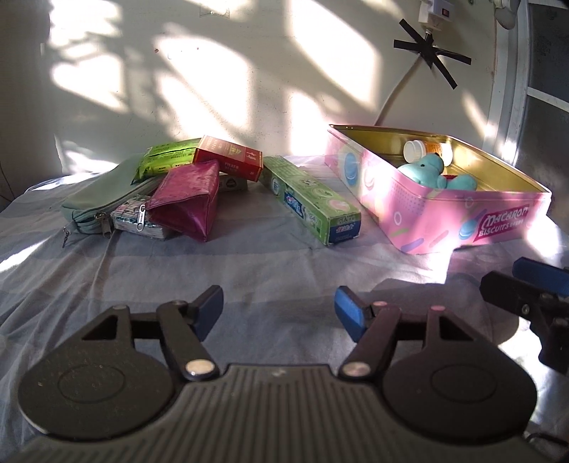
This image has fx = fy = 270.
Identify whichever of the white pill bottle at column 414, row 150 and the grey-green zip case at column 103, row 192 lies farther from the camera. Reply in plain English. Comparing the white pill bottle at column 414, row 150 with the grey-green zip case at column 103, row 192, the object at greater depth is the white pill bottle.
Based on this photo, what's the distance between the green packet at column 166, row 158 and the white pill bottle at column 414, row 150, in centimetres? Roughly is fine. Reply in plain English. The direct distance between the green packet at column 166, row 158 and the white pill bottle at column 414, row 150 works out to 45 centimetres.
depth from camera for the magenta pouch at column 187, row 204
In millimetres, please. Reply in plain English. The range from the camera to the magenta pouch at column 187, row 204 is 249 millimetres.
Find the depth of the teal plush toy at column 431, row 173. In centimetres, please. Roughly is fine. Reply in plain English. From where the picture was taken, the teal plush toy at column 431, row 173 is about 28 centimetres away.
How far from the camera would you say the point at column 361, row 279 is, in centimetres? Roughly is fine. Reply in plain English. The estimated depth of the point at column 361, row 279 from the camera is 22 centimetres.
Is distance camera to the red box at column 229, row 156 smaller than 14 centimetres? no
